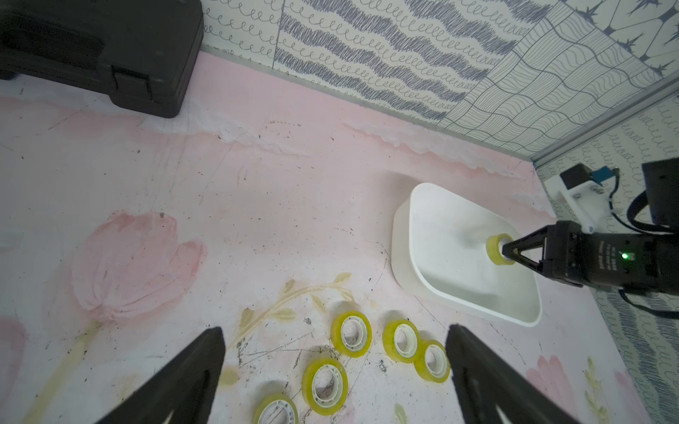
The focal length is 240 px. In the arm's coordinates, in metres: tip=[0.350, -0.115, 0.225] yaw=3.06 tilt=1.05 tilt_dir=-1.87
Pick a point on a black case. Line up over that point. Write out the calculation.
Black case: pixel (114, 47)
Going straight down, the gripper lands at: (267, 353)
Offset right in the image: about -0.219 m
Offset up in the image: about 0.274 m
Image right, in the arm's axes = (cos(yaw), sin(yaw)) = (cos(3.06), sin(3.06)) = (-0.997, 0.082)
Image up, in the arm's axes = (-sin(yaw), cos(yaw)) = (-0.082, -0.997)
Move = offset right * image right + offset up * image up = -0.219 * (-0.997, 0.082) + 0.274 * (-0.082, -0.997) = (0.196, -0.291) m
New position = tip + move = (0.350, -0.115) + (0.196, -0.291) = (0.546, -0.406) m
Length of the move = sqrt(0.196^2 + (-0.291)^2) = 0.351 m
Lined up to begin with (within 0.02 m)? 0.351 >= 0.02, so no
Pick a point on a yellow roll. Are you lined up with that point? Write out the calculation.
Yellow roll: pixel (326, 404)
Going straight down, the gripper lands at: (267, 353)
Offset right in the image: about 0.066 m
Offset up in the image: about -0.044 m
Image right, in the arm's axes = (cos(yaw), sin(yaw)) = (cos(3.06), sin(3.06)) = (-0.997, 0.082)
Image up, in the arm's axes = (-sin(yaw), cos(yaw)) = (-0.082, -0.997)
Move = offset right * image right + offset up * image up = 0.066 * (-0.997, 0.082) + (-0.044) * (-0.082, -0.997) = (-0.062, 0.049) m
New position = tip + move = (0.350, -0.115) + (-0.062, 0.049) = (0.288, -0.066) m
Length of the move = sqrt((-0.062)^2 + 0.049^2) = 0.079 m
Lined up (within 0.02 m)? 0.079 >= 0.02, so no
